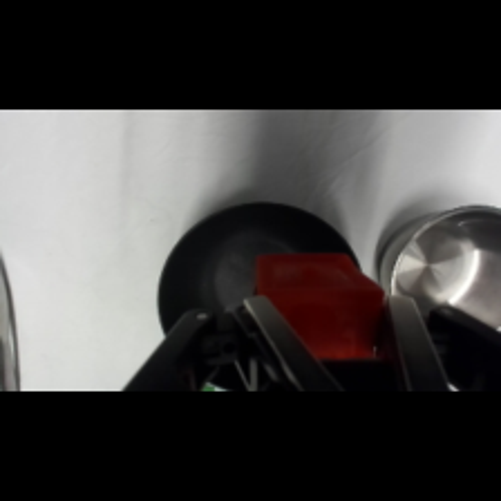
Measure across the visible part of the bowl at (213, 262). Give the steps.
Physical size ≈ 14.3 cm
Opposite edges: (160, 283), (326, 223)
Size in pixels = sqrt((326 - 160)^2 + (283 - 223)^2) = 177 px
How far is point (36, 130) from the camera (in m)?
0.25
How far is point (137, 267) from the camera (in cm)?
28.2
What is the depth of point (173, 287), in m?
0.24
